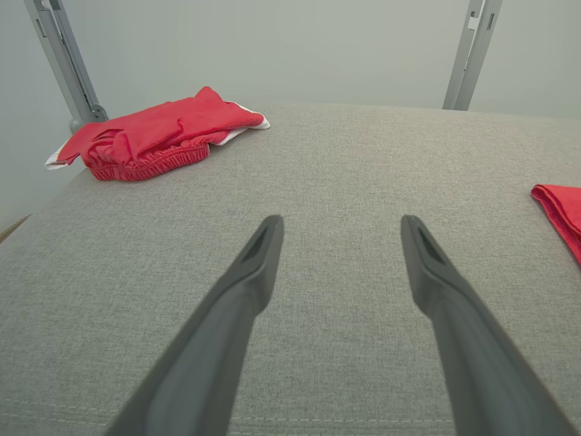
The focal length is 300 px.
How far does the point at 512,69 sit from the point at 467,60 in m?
0.12

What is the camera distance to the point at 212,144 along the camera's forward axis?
13.70 inches

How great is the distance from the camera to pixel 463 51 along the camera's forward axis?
0.67 meters

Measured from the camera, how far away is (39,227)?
290 millimetres

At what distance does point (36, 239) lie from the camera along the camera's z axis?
0.28m

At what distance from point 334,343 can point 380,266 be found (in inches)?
2.68

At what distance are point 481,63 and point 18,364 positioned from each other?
37.36 inches

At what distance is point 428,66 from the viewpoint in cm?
70.7

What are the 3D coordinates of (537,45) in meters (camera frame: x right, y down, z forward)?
(0.609, -0.429, 0.633)

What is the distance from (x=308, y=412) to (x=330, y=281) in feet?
0.27

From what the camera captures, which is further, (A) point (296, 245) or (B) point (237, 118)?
(B) point (237, 118)

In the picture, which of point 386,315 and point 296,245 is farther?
point 296,245

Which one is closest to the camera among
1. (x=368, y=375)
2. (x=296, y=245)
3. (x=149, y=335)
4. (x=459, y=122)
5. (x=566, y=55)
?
(x=368, y=375)

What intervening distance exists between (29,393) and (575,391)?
1.113ft

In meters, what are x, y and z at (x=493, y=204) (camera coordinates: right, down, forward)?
(0.195, -0.013, 0.261)

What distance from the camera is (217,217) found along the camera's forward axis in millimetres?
273

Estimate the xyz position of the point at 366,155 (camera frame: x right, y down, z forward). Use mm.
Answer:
(88, -72, 334)

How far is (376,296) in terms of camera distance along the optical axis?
20.9 cm

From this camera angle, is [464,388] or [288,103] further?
[288,103]

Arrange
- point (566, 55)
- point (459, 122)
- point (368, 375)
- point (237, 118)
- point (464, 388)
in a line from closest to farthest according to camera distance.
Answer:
point (464, 388), point (368, 375), point (237, 118), point (459, 122), point (566, 55)

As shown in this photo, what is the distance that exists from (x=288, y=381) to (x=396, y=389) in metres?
0.07

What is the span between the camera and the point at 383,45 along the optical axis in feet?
2.27

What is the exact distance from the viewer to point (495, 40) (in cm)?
64.6
